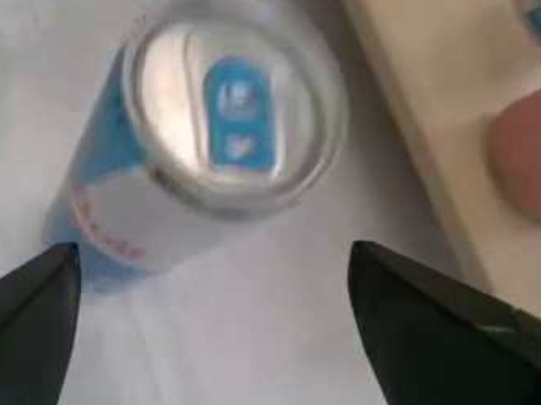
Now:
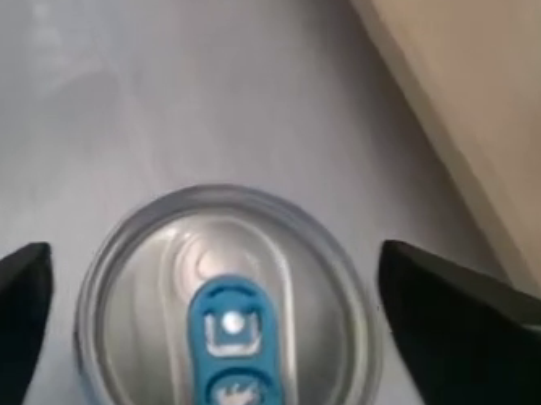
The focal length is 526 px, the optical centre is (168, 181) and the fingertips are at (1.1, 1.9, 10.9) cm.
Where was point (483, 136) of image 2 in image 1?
[405, 45]
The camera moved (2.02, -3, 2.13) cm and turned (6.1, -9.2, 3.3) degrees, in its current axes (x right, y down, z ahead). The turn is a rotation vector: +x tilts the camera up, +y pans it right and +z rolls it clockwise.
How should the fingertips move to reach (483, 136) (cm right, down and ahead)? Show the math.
Match in image 1: (405, 45)
Lens distortion: small
Corrected for the turn = (405, 45) rotated by (-6.1, 9.2, -3.3) degrees = (501, 77)
Disparity in y = 77 − 136 = -59 px
Pixels from centre = 77 − 181 = -104 px
Depth = (focal length × move down − pixels from centre × move ahead) / disparity = (526 × (-3) − (-104) × 2.13) / (-59) = (-1578 − (-221.52)) / (-59) = -1356.48 / (-59) = 23.0 cm
Right of the camera ≈ 13.9 cm
Down from the camera ≈ -2.0 cm
Offset = (right, down, depth) − fingertips = (13.9, -2.0, 23.0) − (1.1, 1.9, 10.9) = (12.8, -3.9, 12.1) cm
Between the fingers? no
